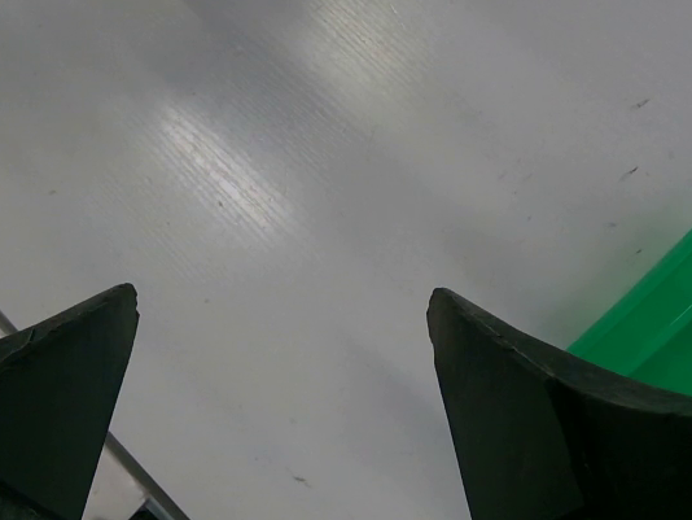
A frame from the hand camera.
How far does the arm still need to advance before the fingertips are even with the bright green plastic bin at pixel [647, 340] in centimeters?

3.6

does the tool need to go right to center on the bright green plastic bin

Yes.

